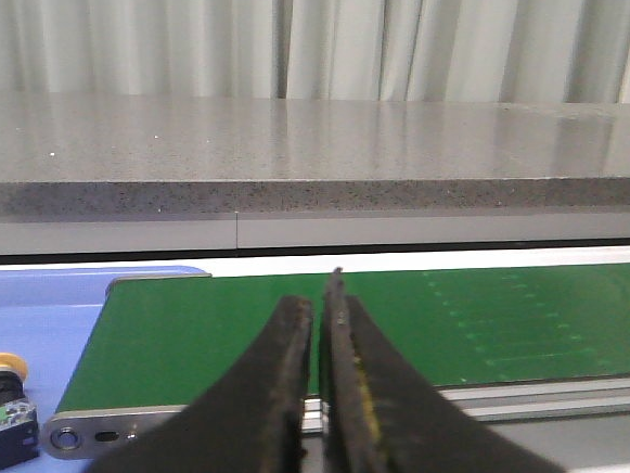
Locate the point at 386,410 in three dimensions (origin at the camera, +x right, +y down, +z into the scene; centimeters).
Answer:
(0.9, 2.3, 7.2)

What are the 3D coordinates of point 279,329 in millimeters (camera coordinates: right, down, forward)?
(-7, 17, 101)

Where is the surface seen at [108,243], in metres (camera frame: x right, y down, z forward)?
(-0.233, 0.008, 0.609)

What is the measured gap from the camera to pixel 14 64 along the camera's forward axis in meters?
1.102

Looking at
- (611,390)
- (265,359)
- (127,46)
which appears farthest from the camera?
(127,46)

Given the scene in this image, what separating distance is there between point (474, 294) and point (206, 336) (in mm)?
209

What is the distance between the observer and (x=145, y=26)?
43.02 inches

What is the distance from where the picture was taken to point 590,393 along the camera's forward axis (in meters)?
0.336

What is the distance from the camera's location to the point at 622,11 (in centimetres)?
120.7

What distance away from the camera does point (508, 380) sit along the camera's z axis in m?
0.327

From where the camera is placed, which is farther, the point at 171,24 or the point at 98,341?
the point at 171,24

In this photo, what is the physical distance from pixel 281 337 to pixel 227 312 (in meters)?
0.299

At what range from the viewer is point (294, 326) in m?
0.103

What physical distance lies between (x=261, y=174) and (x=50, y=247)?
0.248 meters

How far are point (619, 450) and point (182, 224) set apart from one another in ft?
1.510

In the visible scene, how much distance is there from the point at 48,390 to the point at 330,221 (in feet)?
1.107

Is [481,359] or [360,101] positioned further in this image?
[360,101]

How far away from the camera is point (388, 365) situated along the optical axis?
8.7cm

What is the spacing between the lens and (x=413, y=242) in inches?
25.96

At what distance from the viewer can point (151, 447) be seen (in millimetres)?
62

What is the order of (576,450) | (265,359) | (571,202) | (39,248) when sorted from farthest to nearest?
(571,202) → (39,248) → (576,450) → (265,359)

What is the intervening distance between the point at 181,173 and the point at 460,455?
1.911ft
